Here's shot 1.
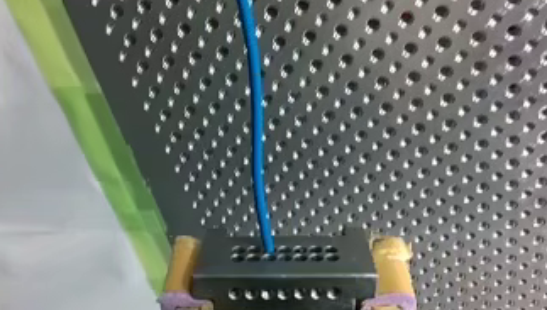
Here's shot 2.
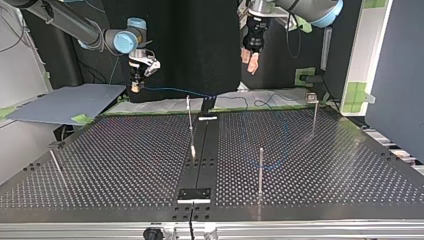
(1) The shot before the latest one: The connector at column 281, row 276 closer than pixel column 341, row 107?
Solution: yes
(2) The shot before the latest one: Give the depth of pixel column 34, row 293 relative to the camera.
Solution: ~57.8 centimetres
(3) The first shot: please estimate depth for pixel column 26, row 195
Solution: ~47.5 centimetres
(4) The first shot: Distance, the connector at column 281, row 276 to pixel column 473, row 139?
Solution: ~28.5 centimetres
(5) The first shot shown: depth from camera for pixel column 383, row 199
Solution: ~39.8 centimetres
